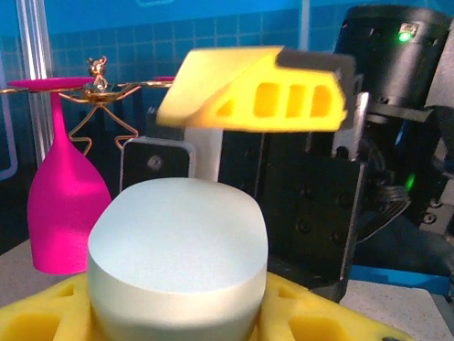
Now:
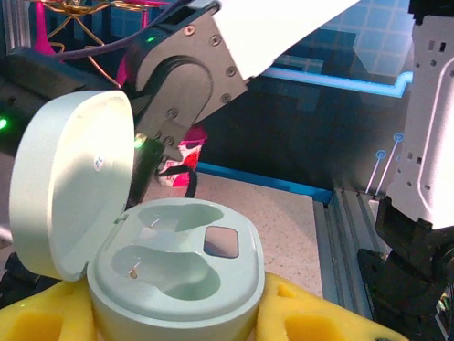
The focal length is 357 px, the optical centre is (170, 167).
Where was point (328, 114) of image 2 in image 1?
hidden
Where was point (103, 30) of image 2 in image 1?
[136, 117]
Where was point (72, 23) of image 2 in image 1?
[101, 114]
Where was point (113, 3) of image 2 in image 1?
[144, 82]
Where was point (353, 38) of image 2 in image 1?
hidden
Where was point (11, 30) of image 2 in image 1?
[40, 131]
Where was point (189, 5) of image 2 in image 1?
moved
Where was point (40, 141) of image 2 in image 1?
moved
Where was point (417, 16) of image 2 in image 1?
moved
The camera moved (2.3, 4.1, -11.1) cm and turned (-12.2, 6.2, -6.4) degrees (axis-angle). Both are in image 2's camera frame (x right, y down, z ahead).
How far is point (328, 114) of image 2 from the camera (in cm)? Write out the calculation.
Match in image 1: hidden, so can't triangulate
Depth by eye ≈ 67.0 cm
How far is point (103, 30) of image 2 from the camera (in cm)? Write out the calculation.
Match in image 1: (136, 117)
Lens distortion: small
Corrected for the turn = (136, 117) rotated by (12.2, -6.2, 6.4) degrees = (104, 28)
Disparity in y = 28 − 30 = -2 px, too small to triangulate
Depth by eye ≈ 74.3 cm
